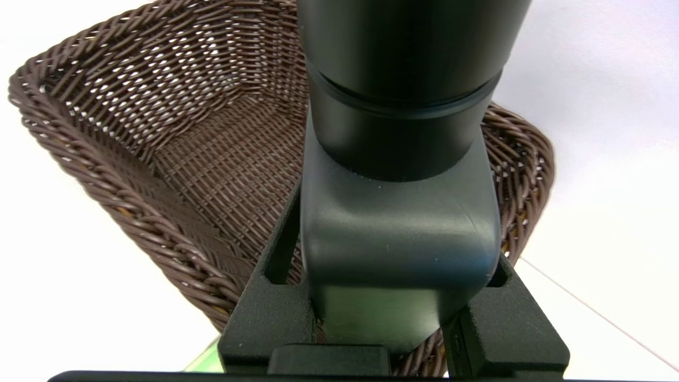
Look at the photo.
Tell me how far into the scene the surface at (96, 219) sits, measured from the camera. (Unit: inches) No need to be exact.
10 inches

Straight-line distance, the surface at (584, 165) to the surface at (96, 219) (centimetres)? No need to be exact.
34 centimetres

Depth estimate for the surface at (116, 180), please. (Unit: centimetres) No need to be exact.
17 centimetres

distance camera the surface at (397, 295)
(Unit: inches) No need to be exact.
3 inches

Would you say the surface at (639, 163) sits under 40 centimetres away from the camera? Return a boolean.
True

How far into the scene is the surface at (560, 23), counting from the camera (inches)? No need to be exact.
7 inches

